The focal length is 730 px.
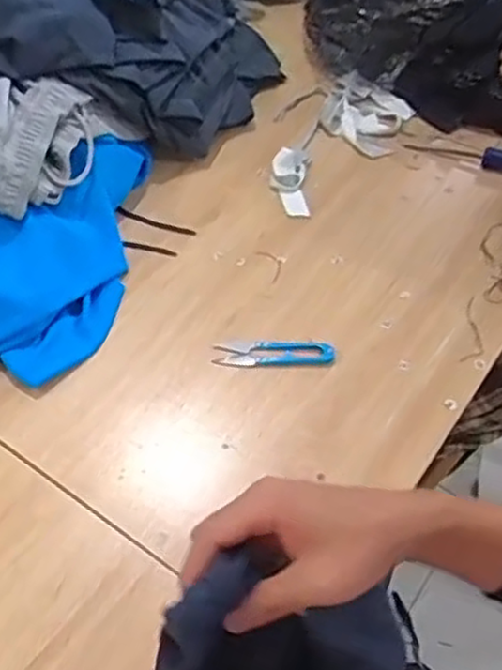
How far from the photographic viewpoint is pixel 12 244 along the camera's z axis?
28.72 inches

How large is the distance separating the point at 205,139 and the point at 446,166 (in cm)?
29.6

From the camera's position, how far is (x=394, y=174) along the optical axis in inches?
36.15

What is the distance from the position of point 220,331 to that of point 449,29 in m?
0.524

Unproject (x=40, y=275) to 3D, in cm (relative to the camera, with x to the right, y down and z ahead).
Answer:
(-21.7, -6.1, 74.1)

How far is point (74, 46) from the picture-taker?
2.601 feet

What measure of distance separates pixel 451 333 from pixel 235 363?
22.6cm

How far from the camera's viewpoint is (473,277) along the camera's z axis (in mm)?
819

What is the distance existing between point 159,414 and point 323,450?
0.522 ft

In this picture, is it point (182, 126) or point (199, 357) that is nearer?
point (199, 357)

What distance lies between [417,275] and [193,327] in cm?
25.4

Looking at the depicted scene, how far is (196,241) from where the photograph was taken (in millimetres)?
836

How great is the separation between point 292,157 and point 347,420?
1.188 ft

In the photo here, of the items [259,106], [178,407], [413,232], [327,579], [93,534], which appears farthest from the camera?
[259,106]

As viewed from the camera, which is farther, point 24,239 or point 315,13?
point 315,13

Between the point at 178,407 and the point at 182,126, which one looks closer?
the point at 178,407

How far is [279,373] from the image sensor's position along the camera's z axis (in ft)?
2.403

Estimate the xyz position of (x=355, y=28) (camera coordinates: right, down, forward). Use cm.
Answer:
(13.2, -39.2, 96.7)

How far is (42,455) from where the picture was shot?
658 mm

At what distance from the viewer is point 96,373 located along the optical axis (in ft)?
2.371

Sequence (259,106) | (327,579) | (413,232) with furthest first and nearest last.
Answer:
(259,106)
(413,232)
(327,579)

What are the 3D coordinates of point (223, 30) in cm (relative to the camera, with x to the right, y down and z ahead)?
(-3.8, -41.1, 100.8)

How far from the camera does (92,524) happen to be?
62.4 centimetres
